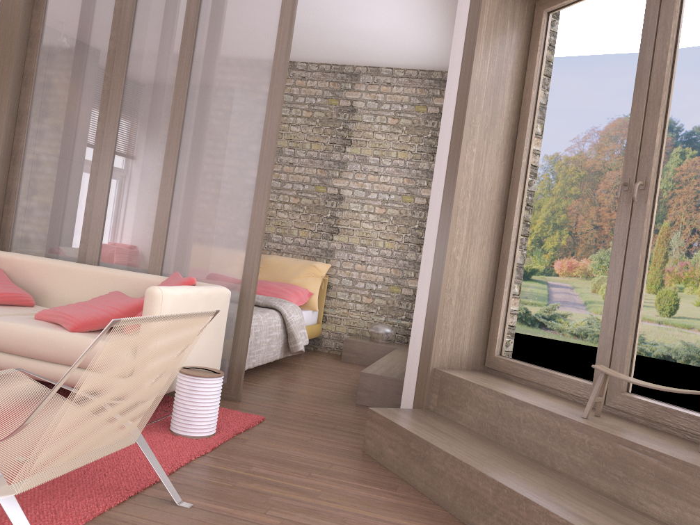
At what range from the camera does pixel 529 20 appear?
147 inches

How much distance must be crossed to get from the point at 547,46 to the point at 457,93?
579 millimetres

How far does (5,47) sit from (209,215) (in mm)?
2107

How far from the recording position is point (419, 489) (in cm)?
288

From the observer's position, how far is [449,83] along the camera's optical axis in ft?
12.5

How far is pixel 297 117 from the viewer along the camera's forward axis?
7.07 meters

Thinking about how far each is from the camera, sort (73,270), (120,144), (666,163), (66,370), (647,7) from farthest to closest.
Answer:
1. (120,144)
2. (73,270)
3. (66,370)
4. (647,7)
5. (666,163)

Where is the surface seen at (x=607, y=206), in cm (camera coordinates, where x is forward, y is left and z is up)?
(308, -128, 28)

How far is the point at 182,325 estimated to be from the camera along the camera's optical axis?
2146mm

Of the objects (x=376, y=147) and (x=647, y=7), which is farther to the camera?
(x=376, y=147)

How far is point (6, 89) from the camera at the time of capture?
15.0 feet

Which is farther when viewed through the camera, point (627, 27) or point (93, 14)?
point (93, 14)

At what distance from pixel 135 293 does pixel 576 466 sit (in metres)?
2.82

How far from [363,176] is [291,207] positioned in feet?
2.94

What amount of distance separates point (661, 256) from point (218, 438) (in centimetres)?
233

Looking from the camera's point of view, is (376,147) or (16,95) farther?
(376,147)

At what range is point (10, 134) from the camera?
4637mm

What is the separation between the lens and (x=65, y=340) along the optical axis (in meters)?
3.20

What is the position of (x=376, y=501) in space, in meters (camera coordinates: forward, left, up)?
(2.69, -0.12, -1.04)

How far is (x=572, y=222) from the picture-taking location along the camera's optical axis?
129 inches

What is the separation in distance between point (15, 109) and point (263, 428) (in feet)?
10.3

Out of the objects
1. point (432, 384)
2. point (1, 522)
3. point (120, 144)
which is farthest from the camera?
point (120, 144)

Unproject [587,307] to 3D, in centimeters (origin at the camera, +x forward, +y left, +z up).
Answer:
(311, -120, -22)
